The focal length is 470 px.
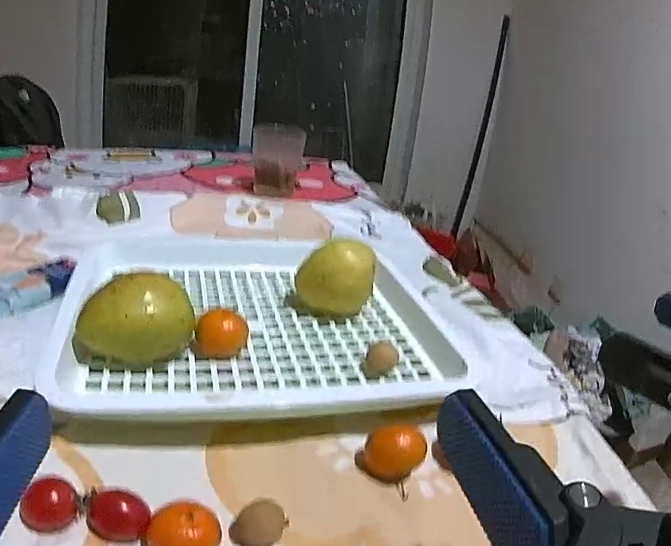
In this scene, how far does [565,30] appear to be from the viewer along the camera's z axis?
1.612 meters

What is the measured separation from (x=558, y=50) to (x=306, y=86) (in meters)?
1.196

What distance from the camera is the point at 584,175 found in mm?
1619

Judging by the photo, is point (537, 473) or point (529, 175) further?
point (529, 175)

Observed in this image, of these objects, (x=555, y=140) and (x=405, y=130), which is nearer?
(x=555, y=140)

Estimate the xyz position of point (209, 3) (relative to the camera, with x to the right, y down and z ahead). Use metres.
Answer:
(-0.537, -1.262, 1.862)

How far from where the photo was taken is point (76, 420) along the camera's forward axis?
0.858ft

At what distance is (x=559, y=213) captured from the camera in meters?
1.775

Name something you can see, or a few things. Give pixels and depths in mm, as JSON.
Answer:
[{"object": "small brown fruit", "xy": [381, 358], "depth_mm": 347}, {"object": "pink cup", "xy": [279, 161], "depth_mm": 725}, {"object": "white slotted tray", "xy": [69, 313], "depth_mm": 310}, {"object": "blue packet", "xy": [27, 286], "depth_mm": 354}]

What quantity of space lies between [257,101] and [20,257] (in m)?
1.860

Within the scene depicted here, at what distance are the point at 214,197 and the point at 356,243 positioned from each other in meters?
0.288

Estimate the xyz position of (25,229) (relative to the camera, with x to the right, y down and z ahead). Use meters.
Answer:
(-0.369, -0.051, 0.470)

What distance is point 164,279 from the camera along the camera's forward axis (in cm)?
31.0

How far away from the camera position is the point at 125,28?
1833 mm

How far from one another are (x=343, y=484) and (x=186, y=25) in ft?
7.172

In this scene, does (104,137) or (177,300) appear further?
(104,137)

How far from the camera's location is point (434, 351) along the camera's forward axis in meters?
0.389

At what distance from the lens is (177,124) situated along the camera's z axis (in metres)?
2.112
